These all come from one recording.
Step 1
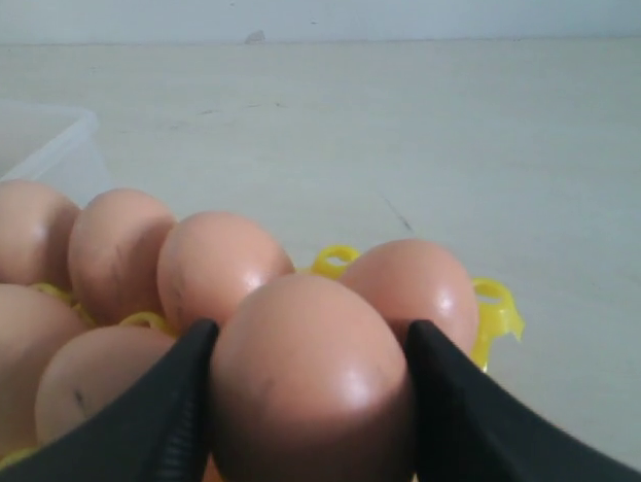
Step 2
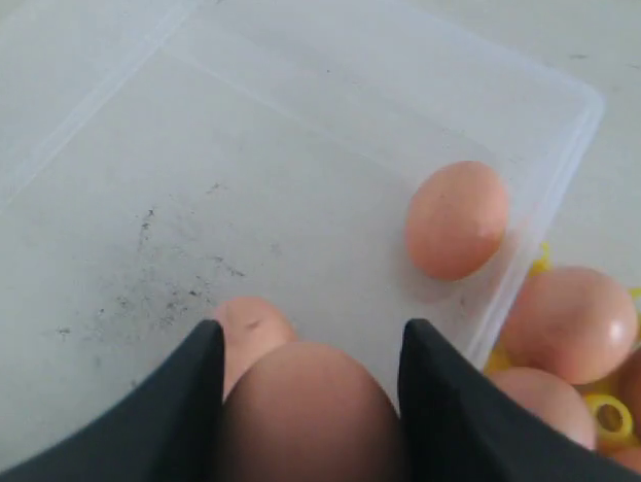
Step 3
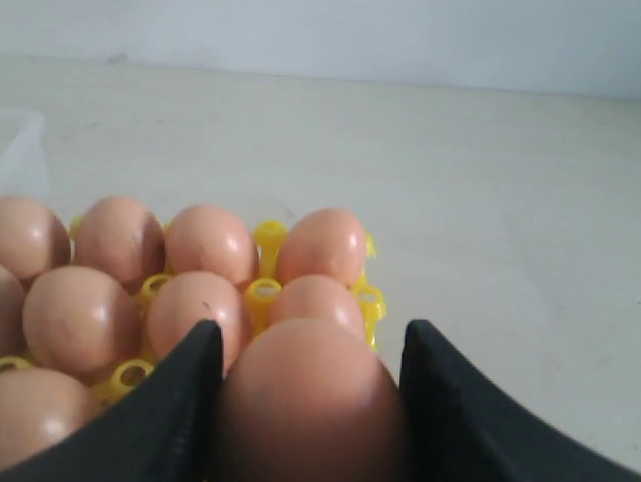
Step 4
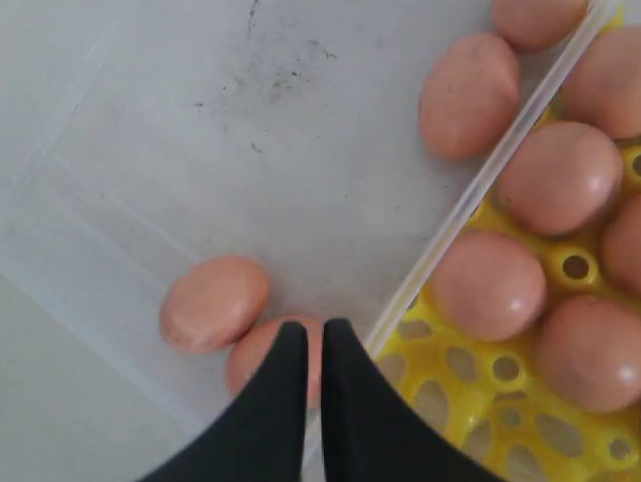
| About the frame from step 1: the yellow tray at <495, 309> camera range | 15.2 centimeters |
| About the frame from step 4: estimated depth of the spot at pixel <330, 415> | 8.7 centimeters |
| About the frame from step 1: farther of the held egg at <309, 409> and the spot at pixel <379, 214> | The spot at pixel <379, 214> |
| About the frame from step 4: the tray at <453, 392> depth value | 20.5 centimeters |
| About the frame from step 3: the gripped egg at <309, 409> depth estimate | 9.0 centimeters |
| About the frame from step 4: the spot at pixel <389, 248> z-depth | 26.0 centimeters |
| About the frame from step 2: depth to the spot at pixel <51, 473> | 6.4 centimeters |
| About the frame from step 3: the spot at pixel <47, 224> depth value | 24.1 centimeters |
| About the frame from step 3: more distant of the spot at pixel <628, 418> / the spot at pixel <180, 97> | The spot at pixel <180, 97> |
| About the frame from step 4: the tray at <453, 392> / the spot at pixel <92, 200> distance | 22.5 centimeters |
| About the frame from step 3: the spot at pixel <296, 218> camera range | 35.3 centimeters |
